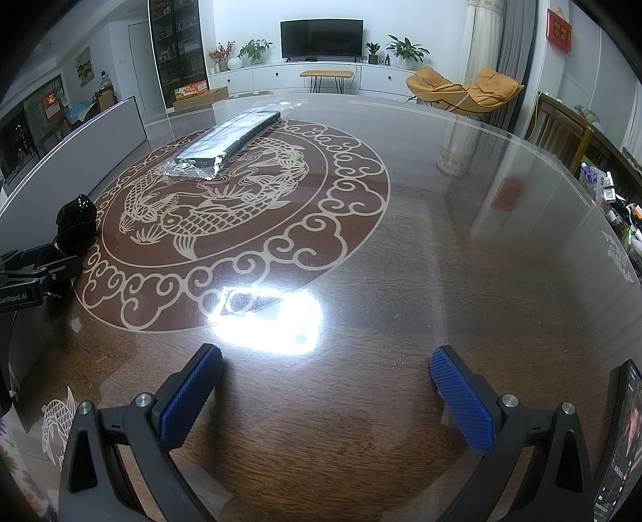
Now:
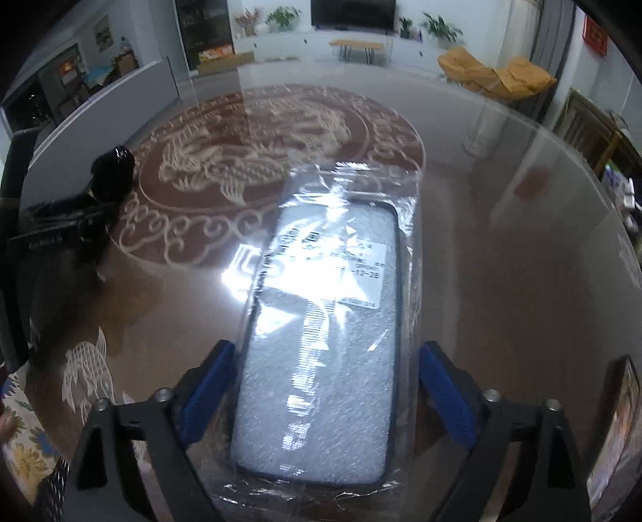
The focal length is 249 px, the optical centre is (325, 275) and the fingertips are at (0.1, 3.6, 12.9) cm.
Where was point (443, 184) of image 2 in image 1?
[420, 207]
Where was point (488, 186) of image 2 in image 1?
[466, 203]
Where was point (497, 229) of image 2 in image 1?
[478, 243]
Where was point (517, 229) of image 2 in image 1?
[497, 239]
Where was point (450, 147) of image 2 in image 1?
[419, 172]
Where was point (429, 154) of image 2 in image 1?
[397, 181]
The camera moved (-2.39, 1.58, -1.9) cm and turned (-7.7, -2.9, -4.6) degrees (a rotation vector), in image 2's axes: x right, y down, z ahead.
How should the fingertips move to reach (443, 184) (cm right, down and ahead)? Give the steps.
Same point in image 1: (420, 207)
Lens distortion: too large to triangulate
Depth by eye ~ 20.6 cm
Right of the camera ~ 11.3 cm
Down from the camera ~ -8.6 cm
From the fingertips = (right, down, depth) - fingertips = (11.3, -8.6, 20.6) - (0.1, 3.6, 12.9) = (11.2, -12.2, 7.7) cm
Would the fingertips close on that exact spot? no
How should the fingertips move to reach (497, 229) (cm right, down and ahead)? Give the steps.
Same point in image 1: (478, 243)
Lens distortion: too large to triangulate
Depth by eye ~ 18.0 cm
Right of the camera ~ 15.3 cm
Down from the camera ~ -4.0 cm
From the fingertips = (right, down, depth) - fingertips = (15.3, -4.0, 18.0) - (0.1, 3.6, 12.9) = (15.2, -7.6, 5.1) cm
Would the fingertips close on that exact spot? no
